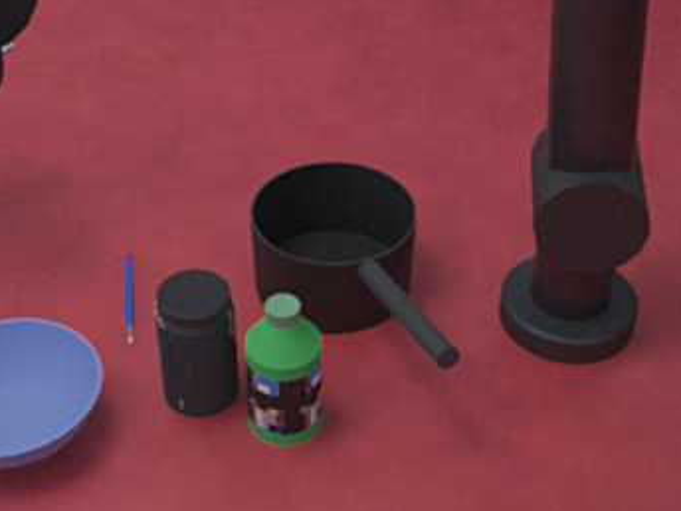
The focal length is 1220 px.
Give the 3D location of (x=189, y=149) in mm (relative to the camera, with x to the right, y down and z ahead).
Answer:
(-184, -129, 1480)

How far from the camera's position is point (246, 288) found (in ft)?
4.23

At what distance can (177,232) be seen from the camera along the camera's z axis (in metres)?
1.36

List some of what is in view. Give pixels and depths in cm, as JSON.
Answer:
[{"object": "jar", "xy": [196, 343], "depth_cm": 107.9}, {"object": "bowl", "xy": [6, 393], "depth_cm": 116.2}, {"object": "pot", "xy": [341, 230], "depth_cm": 135.8}]

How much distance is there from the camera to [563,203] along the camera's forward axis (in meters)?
1.09

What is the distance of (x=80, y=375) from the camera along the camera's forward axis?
1.15 metres

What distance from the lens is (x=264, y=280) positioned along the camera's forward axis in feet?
4.06

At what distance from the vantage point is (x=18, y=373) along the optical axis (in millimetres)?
1170

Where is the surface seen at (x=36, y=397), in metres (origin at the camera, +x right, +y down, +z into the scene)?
(-0.290, 0.135, 1.160)

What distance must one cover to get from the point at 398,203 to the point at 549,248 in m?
0.21

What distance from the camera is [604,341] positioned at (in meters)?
1.19

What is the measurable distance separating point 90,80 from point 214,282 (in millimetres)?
601

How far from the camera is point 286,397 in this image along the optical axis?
3.551ft
